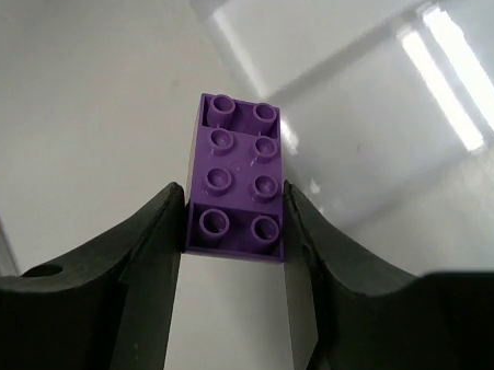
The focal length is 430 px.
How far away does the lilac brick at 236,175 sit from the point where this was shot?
0.141 meters
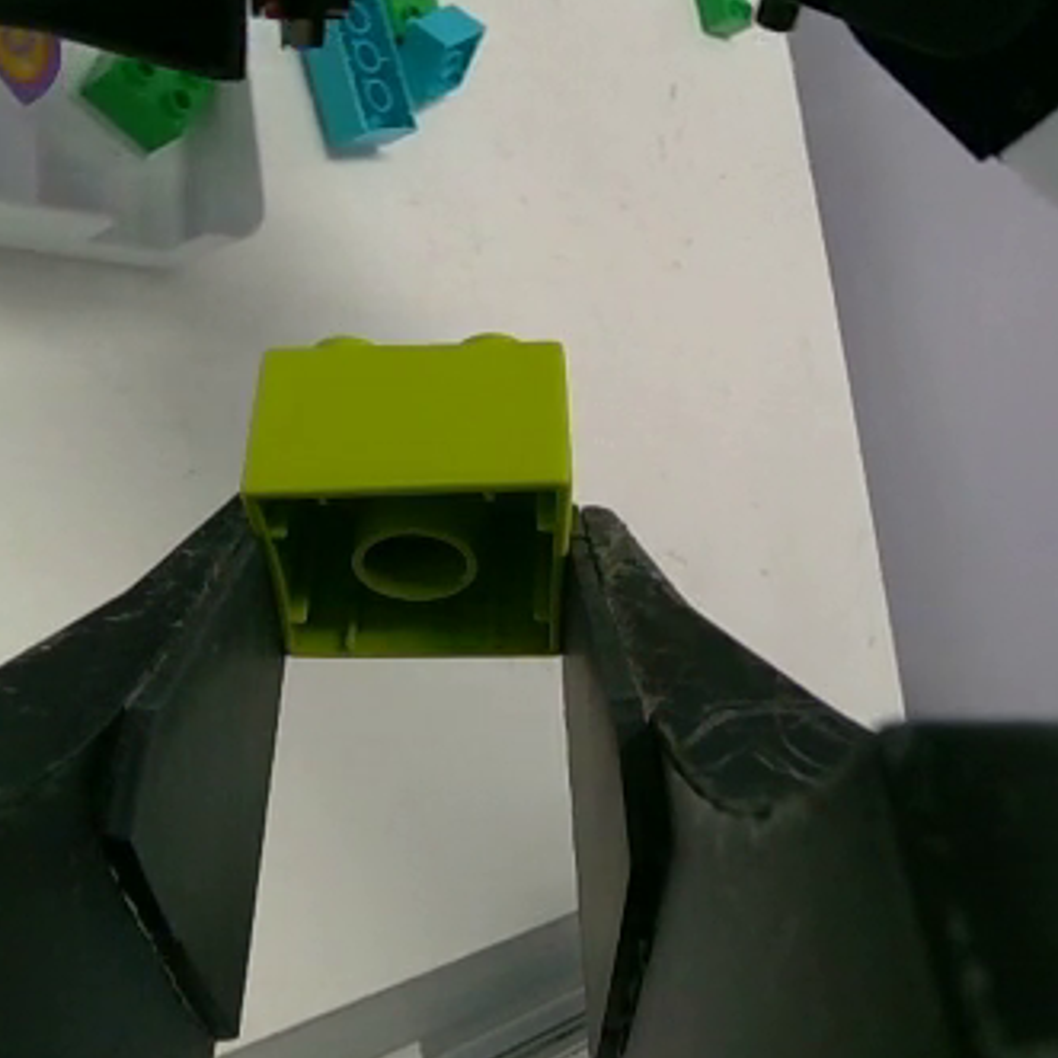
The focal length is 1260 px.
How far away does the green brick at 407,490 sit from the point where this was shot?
0.127 meters
